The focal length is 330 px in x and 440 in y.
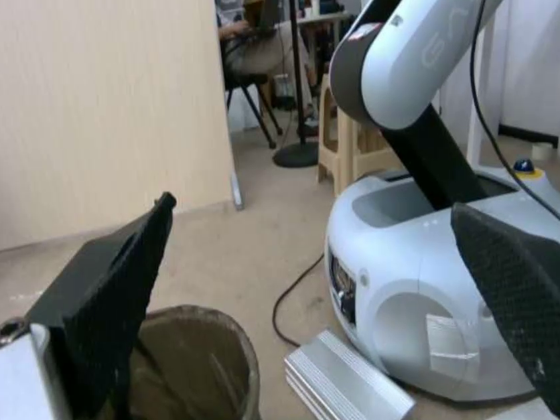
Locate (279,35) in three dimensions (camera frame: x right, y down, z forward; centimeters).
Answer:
(0.1, -86.6, 217.5)

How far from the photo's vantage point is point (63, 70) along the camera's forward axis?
137.4cm

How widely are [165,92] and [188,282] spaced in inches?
28.34

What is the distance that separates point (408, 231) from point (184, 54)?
1192mm

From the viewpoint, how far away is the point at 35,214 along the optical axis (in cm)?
146.8

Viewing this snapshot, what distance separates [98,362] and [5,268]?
1635 millimetres

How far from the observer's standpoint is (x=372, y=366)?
0.622 metres

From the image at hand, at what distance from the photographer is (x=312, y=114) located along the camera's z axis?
2605 mm

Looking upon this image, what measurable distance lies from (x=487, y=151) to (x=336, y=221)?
127.3cm

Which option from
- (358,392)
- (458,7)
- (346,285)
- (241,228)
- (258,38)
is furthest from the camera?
(258,38)

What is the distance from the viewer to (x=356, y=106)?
0.612 m

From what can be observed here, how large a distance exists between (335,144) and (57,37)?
4.070 ft

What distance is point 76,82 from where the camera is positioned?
1391 millimetres

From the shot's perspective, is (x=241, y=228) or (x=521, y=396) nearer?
(x=521, y=396)

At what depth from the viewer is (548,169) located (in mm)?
1411

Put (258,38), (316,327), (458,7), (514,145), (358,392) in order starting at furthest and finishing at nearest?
(258,38)
(514,145)
(316,327)
(358,392)
(458,7)

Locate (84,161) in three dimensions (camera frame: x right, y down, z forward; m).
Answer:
(-0.861, -0.159, 1.460)

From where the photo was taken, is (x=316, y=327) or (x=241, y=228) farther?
(x=241, y=228)

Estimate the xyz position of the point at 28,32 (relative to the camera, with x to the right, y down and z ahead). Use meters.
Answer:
(-0.999, -0.529, 1.325)

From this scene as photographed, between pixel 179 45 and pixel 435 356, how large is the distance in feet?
4.416

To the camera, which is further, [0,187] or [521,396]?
[0,187]

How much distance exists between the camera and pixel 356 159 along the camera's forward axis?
1.412 m

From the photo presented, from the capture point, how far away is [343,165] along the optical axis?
4.659ft
